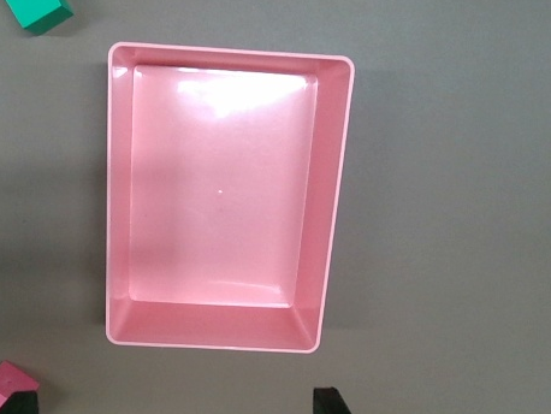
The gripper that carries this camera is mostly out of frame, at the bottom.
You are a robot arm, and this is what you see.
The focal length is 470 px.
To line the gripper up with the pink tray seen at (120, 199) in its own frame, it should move 8.6 centimetres to the left and 4.6 centimetres up.
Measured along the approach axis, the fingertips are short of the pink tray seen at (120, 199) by 38.6 centimetres.
